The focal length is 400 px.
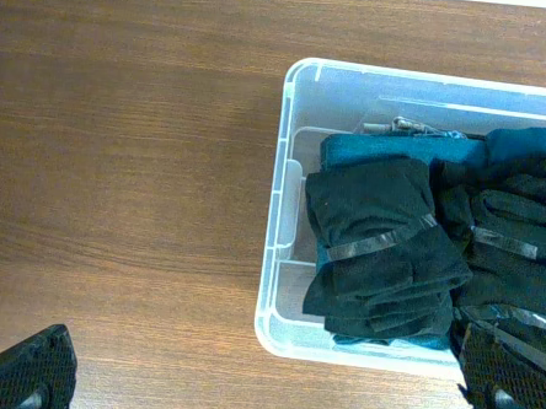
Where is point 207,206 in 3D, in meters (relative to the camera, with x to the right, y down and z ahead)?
(-0.081, 0.003, 0.493)

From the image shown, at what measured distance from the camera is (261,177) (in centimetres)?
50.3

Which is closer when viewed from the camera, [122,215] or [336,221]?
[336,221]

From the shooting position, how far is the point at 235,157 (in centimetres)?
50.7

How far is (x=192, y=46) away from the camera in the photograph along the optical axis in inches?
21.19

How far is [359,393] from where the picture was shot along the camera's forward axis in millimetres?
455

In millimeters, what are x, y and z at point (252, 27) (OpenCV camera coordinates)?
(-28, -243, 547)

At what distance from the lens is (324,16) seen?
21.79 inches

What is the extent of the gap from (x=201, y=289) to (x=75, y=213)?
18.1cm

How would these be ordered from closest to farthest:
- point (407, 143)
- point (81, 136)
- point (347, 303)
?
point (347, 303), point (407, 143), point (81, 136)

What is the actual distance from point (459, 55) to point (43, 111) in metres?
0.562

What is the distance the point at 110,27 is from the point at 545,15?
2.013ft

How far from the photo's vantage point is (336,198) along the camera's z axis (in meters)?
0.364

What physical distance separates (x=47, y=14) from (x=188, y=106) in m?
0.242

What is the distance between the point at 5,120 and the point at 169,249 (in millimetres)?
274

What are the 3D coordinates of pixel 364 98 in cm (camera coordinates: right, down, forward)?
(9.8, -11.3, 42.8)

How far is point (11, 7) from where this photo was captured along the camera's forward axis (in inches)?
21.38

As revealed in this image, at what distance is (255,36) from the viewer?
544mm

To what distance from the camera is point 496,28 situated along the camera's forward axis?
0.558 metres

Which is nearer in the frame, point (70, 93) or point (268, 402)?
point (268, 402)

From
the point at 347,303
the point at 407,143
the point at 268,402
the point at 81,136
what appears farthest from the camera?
the point at 81,136

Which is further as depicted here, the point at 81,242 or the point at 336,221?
the point at 81,242

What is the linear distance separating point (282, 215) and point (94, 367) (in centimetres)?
28.5
